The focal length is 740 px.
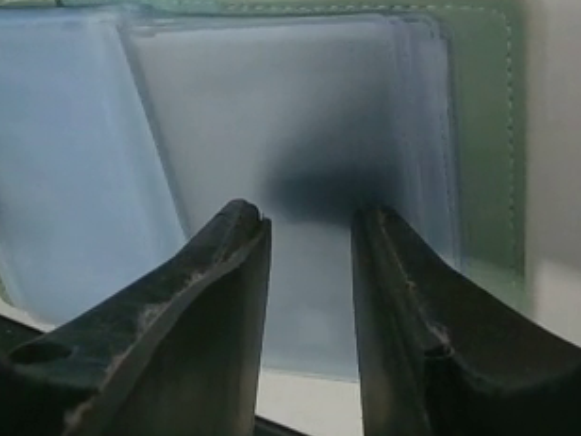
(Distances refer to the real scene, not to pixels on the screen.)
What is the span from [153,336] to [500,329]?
0.123ft

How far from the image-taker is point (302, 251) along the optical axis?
0.562 feet

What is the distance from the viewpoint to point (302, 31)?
0.138 m

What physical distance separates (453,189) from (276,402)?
0.104 meters

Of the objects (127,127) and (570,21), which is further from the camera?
(127,127)

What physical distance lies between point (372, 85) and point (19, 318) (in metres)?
0.169

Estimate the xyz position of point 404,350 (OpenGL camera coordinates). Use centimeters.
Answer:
(1.2, -1.3, -7.8)

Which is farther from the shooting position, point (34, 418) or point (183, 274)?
point (183, 274)

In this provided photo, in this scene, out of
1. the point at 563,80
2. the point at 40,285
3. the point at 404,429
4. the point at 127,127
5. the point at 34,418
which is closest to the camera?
the point at 34,418

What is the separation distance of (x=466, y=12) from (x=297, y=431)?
14.5cm

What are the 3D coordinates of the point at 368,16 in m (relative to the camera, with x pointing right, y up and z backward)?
(0.014, 0.037, -0.132)

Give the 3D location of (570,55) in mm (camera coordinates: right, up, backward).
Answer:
(48, 28, -123)

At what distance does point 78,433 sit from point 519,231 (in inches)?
4.57

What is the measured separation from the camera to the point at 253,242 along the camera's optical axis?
128 mm

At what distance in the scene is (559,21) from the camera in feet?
0.395

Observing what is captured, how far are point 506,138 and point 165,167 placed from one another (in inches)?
3.12

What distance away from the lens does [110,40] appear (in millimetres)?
158

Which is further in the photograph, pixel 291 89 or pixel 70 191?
pixel 70 191

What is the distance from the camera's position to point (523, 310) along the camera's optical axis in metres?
0.160

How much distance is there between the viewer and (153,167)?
17.5cm

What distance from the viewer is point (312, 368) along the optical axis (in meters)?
0.199

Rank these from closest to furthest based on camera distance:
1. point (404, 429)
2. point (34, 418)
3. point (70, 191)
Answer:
point (34, 418) < point (404, 429) < point (70, 191)

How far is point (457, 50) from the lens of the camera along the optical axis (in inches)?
5.05
